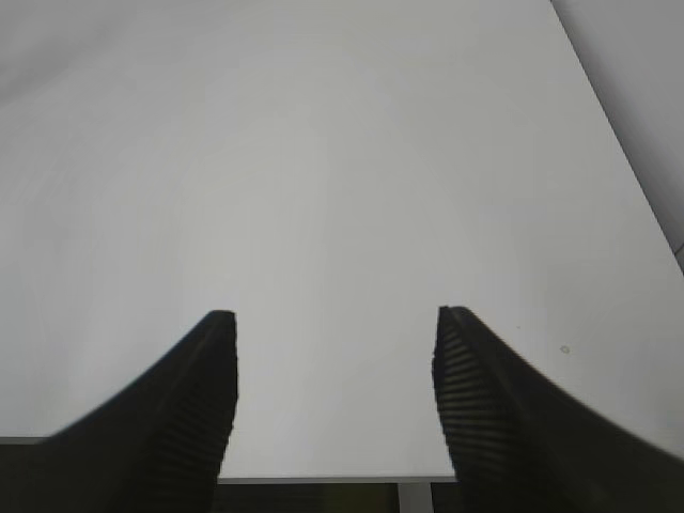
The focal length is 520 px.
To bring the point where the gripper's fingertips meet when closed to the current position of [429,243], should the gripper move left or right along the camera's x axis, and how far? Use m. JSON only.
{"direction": "right", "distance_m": 0.060}

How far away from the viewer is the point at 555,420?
75 mm

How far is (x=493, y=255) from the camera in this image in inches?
14.10

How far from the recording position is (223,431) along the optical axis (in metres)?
0.107

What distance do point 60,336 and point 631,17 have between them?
1.571ft

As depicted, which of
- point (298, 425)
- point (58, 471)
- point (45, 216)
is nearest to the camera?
point (58, 471)

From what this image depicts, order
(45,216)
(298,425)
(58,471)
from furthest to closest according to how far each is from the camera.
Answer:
(45,216) > (298,425) > (58,471)

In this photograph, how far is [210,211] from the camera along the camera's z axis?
38.4 centimetres

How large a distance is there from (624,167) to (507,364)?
371mm

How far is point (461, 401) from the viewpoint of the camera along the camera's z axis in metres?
0.100

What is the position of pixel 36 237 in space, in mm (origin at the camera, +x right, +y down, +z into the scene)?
(-216, 1, 371)

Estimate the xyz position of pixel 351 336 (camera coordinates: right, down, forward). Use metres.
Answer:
(0.004, 0.062, 0.325)

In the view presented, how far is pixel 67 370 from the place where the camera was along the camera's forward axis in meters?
0.319

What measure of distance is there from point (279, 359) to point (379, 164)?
17.2 centimetres

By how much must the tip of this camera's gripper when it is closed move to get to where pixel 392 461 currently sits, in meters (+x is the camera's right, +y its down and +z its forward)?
(0.027, 0.096, 0.163)

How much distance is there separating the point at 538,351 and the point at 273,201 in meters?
0.206

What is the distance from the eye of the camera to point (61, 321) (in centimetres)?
33.7

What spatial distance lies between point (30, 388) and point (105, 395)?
0.145ft

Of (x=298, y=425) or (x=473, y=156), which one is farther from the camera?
(x=473, y=156)

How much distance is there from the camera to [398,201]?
0.385 meters

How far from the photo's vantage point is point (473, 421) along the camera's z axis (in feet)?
0.306

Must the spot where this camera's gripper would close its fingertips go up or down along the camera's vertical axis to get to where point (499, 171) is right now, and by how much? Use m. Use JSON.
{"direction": "up", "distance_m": 0.075}

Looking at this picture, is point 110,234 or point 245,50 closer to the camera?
point 110,234

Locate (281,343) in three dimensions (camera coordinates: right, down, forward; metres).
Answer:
(-0.039, 0.066, 0.323)

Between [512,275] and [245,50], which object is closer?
[512,275]

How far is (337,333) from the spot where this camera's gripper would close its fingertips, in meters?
0.208

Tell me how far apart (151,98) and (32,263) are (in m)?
0.173
